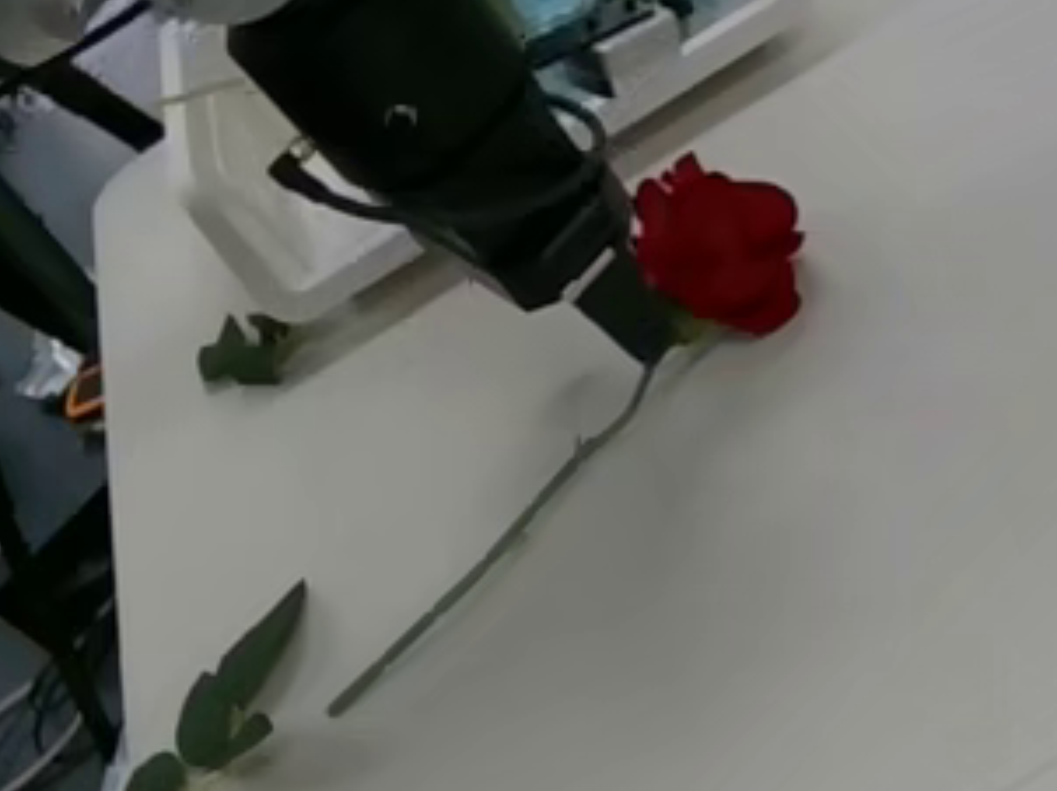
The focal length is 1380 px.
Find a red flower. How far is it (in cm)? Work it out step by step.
Location: (708, 246)
Opposite edges: (695, 314), (742, 182)
Size in the image = √((742 - 695)² + (314 - 182)²) = 140 px
Physical size ≈ 6.4 cm
Distance from the camera = focal length · physical size / size in the image = 1380 · 6.4 / 140 = 63.1 cm
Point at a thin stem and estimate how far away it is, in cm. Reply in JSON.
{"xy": [586, 449], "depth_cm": 64.7}
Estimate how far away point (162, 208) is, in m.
1.047
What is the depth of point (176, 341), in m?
0.901
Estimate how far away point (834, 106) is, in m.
0.737
